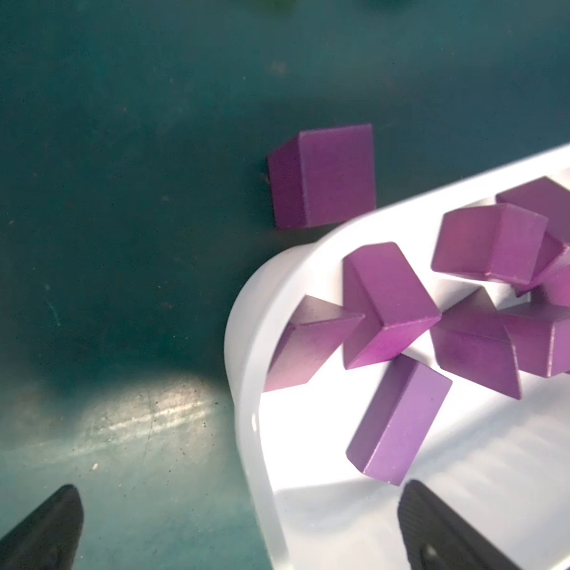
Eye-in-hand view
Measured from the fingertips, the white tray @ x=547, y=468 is 7.3 inches away.
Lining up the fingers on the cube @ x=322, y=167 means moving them 1.1 inches right and 3.1 inches up.
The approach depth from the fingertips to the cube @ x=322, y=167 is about 2.2 inches.
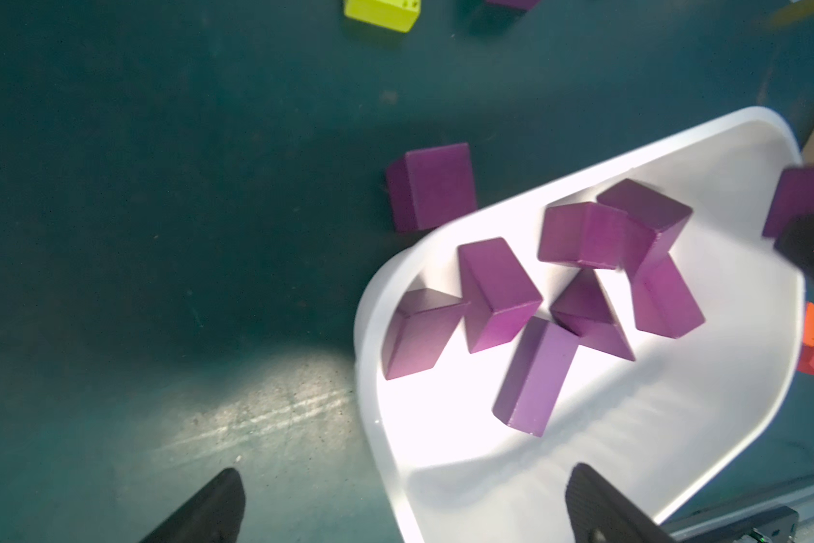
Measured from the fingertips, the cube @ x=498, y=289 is 3.5 inches away.
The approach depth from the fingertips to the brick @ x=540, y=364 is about 3.2 inches.
